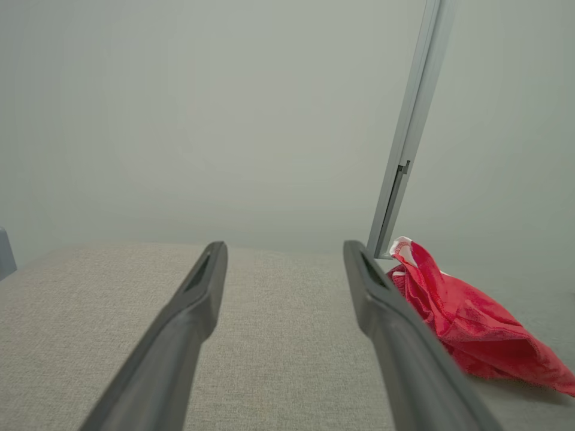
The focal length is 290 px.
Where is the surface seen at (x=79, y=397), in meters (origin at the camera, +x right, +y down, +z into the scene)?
(-0.160, 0.140, 0.214)

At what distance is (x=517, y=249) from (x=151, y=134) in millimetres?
1042

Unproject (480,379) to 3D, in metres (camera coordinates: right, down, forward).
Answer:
(0.183, 0.156, 0.263)

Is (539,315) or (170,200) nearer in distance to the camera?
(539,315)

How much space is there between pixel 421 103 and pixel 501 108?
202mm

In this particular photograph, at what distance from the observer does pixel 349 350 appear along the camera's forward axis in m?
0.283

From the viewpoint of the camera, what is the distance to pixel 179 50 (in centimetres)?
62.3

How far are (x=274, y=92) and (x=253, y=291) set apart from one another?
474 millimetres

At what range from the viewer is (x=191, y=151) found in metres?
0.696

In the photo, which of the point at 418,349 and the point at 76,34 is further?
the point at 76,34

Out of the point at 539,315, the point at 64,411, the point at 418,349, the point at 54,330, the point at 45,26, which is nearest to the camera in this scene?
the point at 418,349

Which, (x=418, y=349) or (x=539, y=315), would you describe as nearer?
(x=418, y=349)

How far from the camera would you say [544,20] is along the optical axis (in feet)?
2.076

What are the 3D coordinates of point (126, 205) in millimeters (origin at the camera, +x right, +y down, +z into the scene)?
(-400, -25, 730)

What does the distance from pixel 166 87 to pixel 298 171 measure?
34.6 centimetres

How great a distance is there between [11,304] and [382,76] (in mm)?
747

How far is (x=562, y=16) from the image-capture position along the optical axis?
630 mm

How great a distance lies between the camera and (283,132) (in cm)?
69.3

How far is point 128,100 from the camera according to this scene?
2.128 ft

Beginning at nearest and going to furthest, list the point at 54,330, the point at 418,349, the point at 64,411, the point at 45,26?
the point at 418,349
the point at 64,411
the point at 54,330
the point at 45,26

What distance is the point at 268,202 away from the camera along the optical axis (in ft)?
2.457

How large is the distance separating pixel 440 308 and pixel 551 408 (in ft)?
0.428

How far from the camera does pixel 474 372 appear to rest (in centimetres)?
25.6
